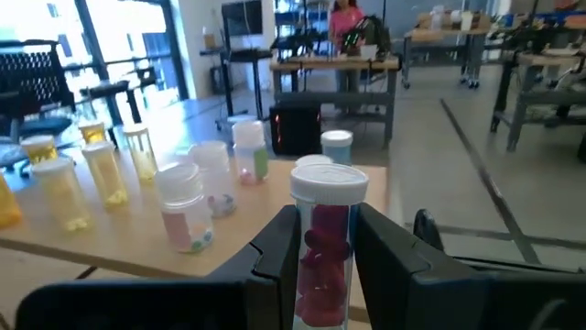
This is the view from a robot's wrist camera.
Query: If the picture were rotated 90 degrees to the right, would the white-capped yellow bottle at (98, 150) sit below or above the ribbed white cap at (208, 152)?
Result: above
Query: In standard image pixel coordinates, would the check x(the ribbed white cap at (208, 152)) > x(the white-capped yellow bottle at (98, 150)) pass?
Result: yes
